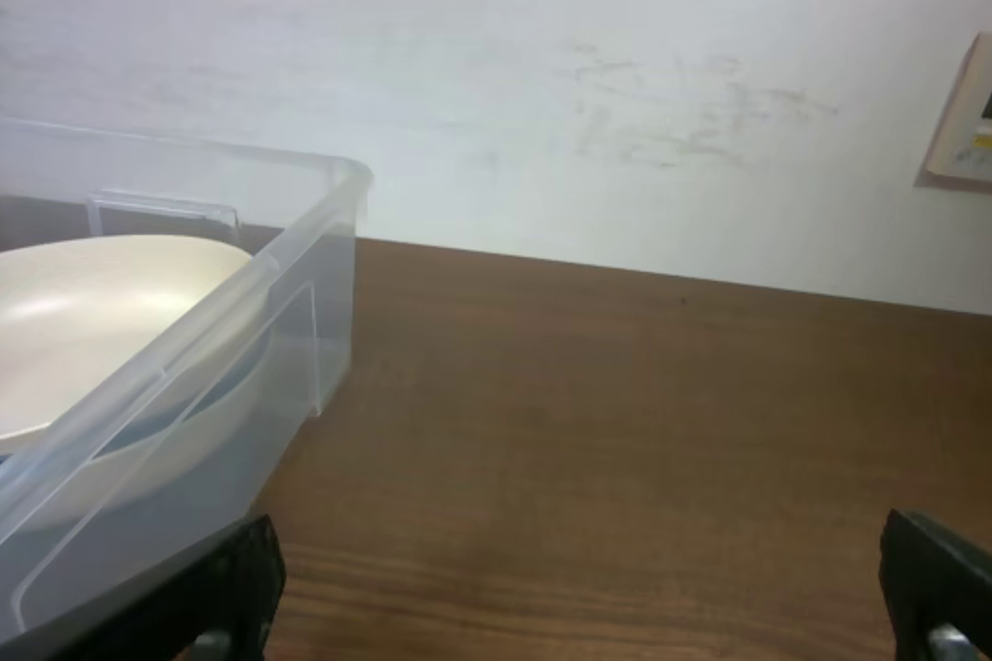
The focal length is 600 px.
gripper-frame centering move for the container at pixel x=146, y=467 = left: 15.2 cm / down: 6.2 cm
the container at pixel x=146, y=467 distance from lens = 21.2 cm
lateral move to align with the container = left: 15.2 cm
